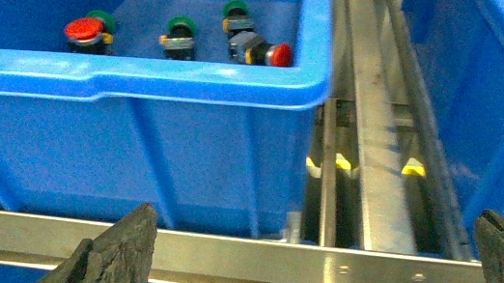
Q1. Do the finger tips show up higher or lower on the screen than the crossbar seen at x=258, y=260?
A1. higher

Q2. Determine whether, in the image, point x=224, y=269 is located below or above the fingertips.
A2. below

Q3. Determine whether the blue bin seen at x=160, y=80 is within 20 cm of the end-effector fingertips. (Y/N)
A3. Y

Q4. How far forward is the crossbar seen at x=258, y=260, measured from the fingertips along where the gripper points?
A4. 12.1 cm

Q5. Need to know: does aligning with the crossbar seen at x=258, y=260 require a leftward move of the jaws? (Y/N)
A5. Y

